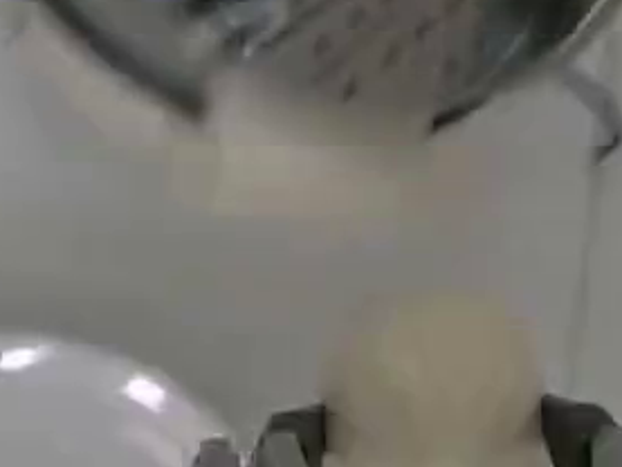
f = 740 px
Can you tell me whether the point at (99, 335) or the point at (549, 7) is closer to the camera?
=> point at (549, 7)
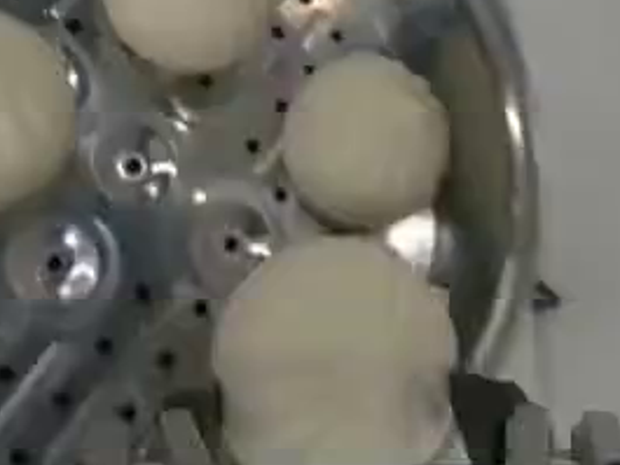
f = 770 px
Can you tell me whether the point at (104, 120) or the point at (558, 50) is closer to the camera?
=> point at (104, 120)
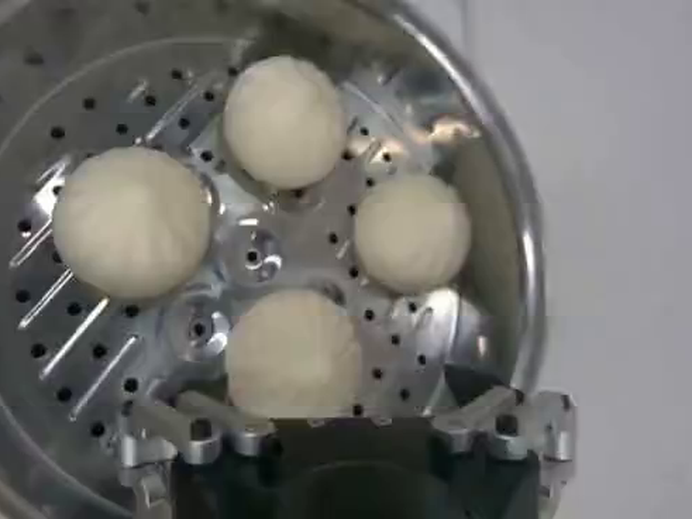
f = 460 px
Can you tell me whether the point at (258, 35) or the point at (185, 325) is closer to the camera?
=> point at (185, 325)
